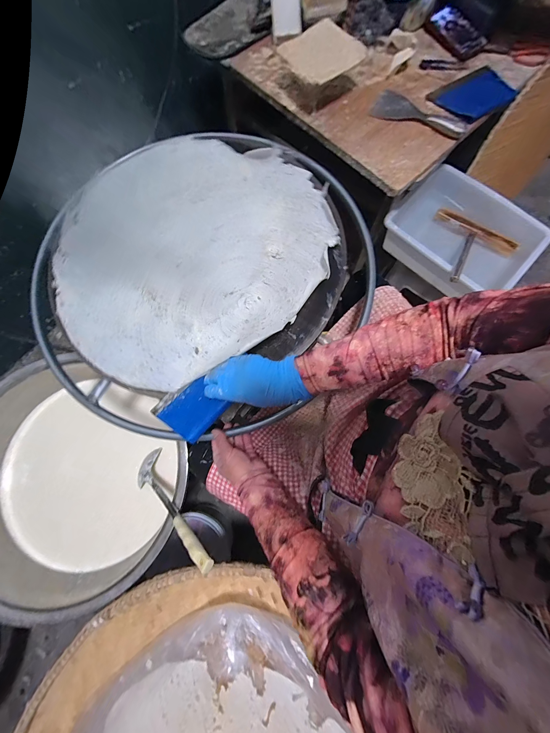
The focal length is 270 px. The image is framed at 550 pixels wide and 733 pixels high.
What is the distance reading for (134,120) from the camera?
2.823 ft

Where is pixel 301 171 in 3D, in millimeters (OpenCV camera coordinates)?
(54, -394, 553)

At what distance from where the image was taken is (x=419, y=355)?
0.327 meters

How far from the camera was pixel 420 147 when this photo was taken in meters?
0.628

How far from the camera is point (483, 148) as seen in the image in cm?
76.9

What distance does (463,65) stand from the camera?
2.262 feet

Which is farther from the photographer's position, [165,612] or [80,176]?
[80,176]

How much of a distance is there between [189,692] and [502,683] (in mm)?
624

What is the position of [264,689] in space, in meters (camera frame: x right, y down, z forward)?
(-0.019, 0.579, 0.489)

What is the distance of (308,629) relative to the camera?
299mm

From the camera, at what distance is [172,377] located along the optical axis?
1.582ft

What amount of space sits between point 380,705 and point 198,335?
48.6cm

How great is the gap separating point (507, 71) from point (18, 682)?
2.097 metres

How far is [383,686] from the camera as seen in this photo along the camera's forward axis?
0.218 meters

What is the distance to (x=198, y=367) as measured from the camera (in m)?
0.485

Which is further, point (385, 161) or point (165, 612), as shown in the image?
point (385, 161)

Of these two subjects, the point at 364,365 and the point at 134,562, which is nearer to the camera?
the point at 364,365

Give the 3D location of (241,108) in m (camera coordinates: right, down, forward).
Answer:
(-0.117, -0.894, 0.947)

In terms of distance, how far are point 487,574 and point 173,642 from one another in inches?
23.85

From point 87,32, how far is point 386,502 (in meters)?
1.198

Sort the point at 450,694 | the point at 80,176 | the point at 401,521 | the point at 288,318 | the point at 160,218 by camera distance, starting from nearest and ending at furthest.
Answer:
the point at 450,694 → the point at 401,521 → the point at 288,318 → the point at 160,218 → the point at 80,176

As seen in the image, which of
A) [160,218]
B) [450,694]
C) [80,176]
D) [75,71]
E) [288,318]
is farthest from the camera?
[80,176]

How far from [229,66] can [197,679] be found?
1.382 metres
